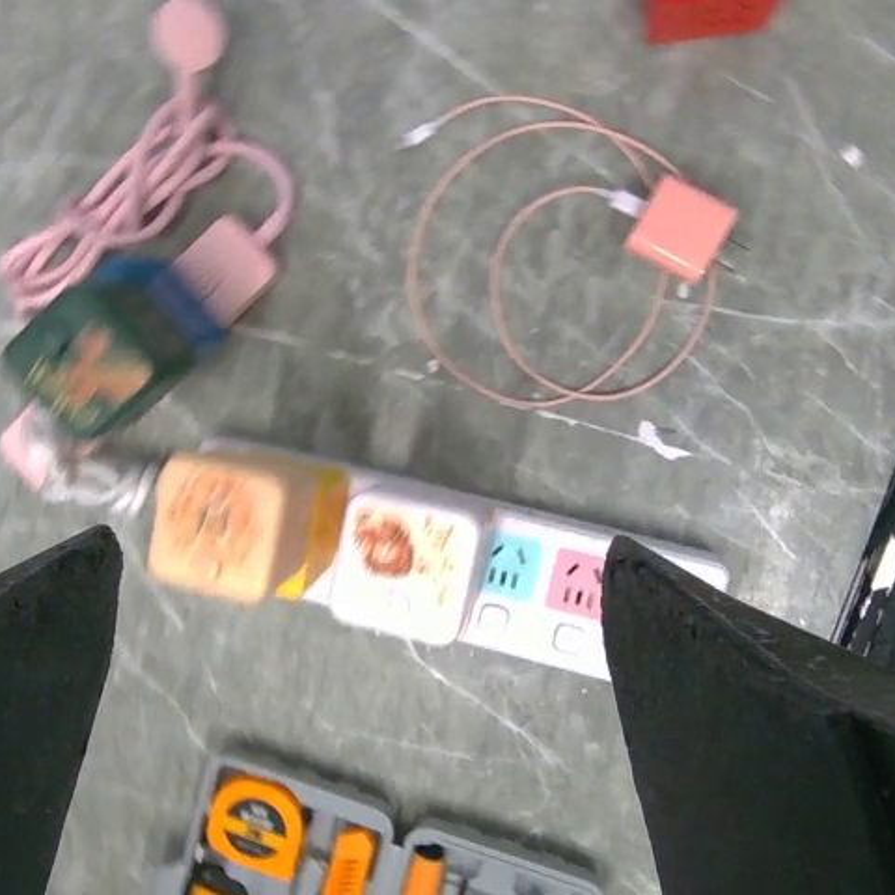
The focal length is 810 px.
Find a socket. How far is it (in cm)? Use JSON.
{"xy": [573, 597], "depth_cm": 43.5}
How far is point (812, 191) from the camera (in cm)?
42.1
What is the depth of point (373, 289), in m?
0.469
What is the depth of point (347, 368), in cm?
47.6
